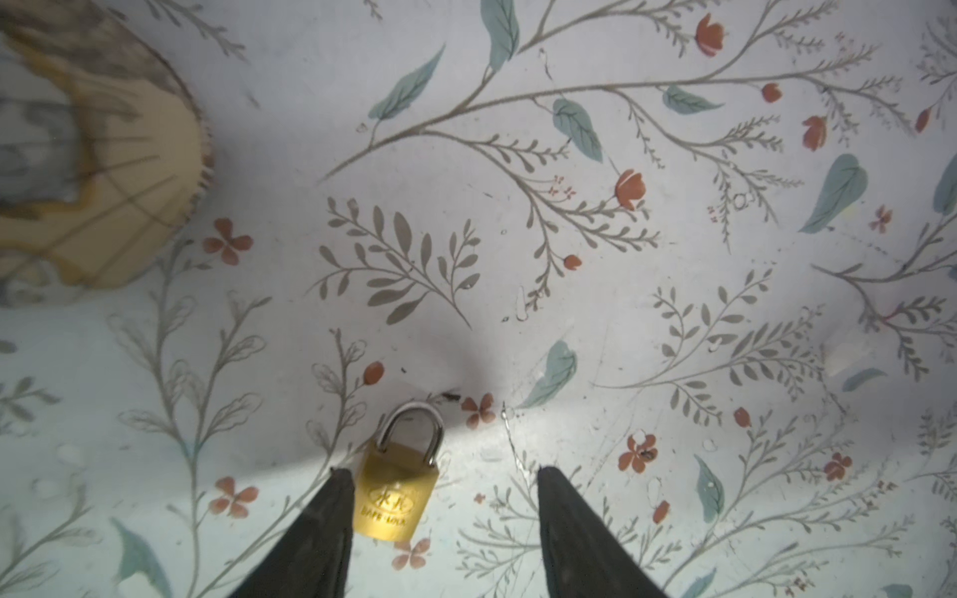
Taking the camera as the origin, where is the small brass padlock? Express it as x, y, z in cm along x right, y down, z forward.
-1.7, 5.7, 10.4
